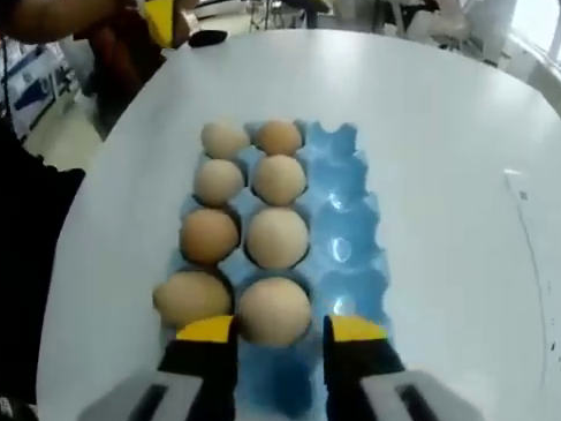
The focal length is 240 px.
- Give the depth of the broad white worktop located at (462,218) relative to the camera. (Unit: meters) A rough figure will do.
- 0.19 meters
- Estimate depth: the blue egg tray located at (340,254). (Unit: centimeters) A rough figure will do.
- 16 centimeters
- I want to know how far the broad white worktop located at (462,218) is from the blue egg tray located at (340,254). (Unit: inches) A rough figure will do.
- 6 inches
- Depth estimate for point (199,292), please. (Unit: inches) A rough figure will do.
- 5 inches
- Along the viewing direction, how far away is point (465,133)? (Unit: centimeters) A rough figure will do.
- 25 centimeters
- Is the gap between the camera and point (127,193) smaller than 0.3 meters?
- Yes
